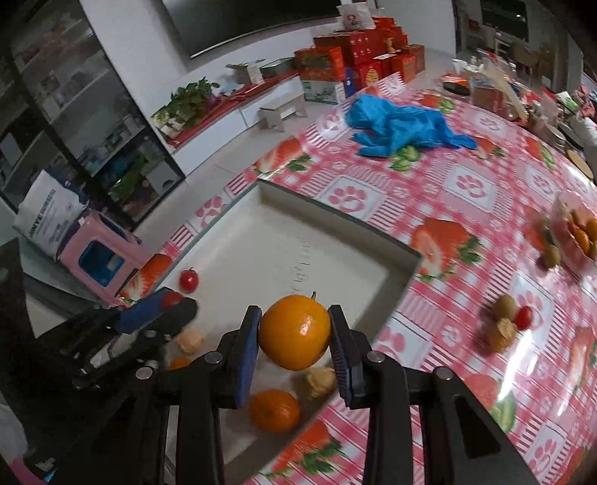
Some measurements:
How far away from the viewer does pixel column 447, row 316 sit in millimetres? 175 mm
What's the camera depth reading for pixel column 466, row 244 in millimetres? 207 mm
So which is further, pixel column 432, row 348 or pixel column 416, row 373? pixel column 432, row 348
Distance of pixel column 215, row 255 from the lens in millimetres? 269 mm
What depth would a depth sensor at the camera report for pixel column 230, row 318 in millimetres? 220 mm
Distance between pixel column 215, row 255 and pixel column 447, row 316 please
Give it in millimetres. 257 mm
